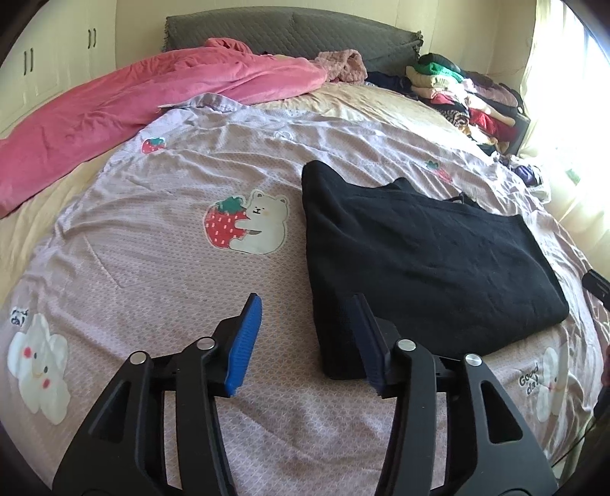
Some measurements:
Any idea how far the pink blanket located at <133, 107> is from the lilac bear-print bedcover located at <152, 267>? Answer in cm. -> 54.7 centimeters
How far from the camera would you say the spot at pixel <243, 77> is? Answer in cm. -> 61.1 centimeters
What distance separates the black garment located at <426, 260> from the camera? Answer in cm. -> 20.4 centimeters
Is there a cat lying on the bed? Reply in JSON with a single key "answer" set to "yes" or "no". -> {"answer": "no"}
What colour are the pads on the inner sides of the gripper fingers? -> The pads on the gripper fingers are blue.
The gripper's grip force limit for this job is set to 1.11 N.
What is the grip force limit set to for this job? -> The grip force limit is set to 1.11 N.
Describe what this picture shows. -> Two gripper fingers reach over a bed with a bear-and-strawberry print cover and a dark garment laid on it, with a pile of clothes near the headboard.
